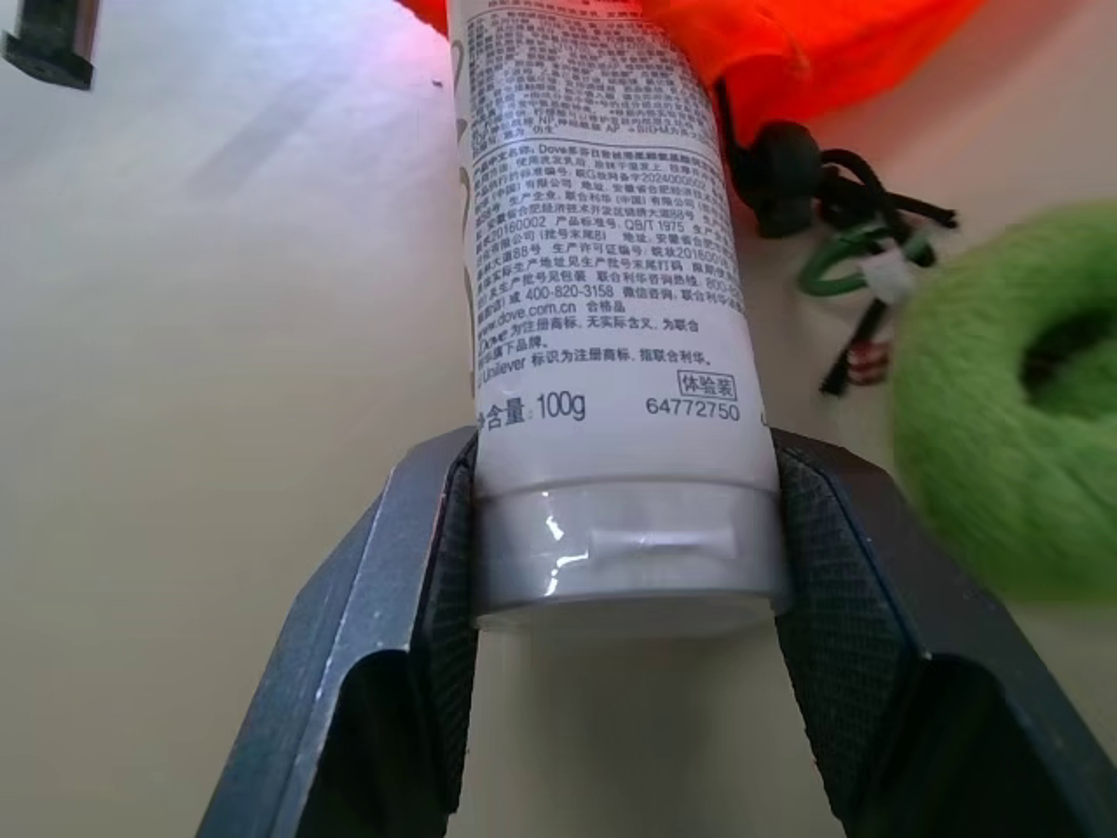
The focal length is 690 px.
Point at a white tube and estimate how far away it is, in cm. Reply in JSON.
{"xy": [630, 487], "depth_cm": 7.5}
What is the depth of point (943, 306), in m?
0.10
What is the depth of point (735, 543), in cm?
7.4
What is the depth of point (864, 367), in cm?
12.1
